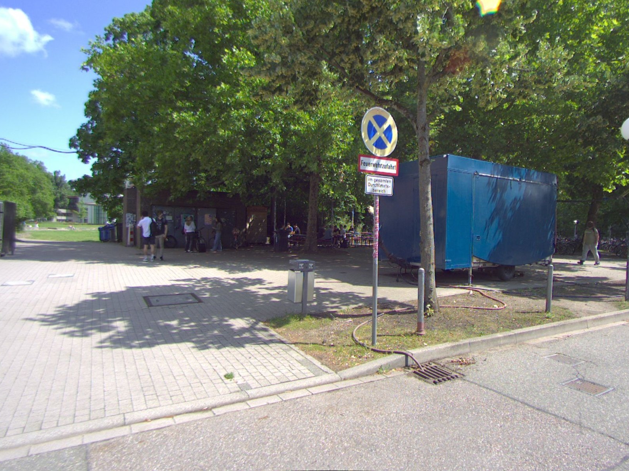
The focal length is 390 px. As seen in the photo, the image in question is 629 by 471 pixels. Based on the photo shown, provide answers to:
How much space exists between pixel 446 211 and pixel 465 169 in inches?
48.0

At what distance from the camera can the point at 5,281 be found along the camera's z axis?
27.8ft

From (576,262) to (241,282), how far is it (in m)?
14.4

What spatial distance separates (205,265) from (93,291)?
3.79 m

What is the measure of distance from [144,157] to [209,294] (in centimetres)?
1424

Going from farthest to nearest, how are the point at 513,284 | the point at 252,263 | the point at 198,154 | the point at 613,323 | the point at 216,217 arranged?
the point at 216,217 > the point at 198,154 > the point at 252,263 > the point at 513,284 > the point at 613,323

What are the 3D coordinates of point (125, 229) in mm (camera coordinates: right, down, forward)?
(-10622, -323, 22295)

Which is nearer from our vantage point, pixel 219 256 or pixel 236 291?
pixel 236 291

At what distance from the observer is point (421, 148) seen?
20.0 feet

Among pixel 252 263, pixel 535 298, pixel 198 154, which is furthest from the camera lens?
pixel 198 154

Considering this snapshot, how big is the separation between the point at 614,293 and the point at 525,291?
230cm

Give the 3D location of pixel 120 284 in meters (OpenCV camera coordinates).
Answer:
(-4.09, 0.99, 8.36)

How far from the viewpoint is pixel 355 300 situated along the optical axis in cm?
712

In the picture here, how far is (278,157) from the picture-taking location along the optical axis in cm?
1143

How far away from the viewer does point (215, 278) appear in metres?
9.39

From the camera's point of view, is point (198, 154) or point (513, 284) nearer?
point (513, 284)

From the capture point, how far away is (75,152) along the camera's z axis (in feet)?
84.5

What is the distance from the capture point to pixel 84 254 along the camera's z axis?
15155mm

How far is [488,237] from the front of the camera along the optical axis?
963cm

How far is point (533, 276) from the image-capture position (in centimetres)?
1084

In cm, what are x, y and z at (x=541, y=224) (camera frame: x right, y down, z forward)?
(651, -31, 1079)

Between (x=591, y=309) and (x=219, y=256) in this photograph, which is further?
(x=219, y=256)

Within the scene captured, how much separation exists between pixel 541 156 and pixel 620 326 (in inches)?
395
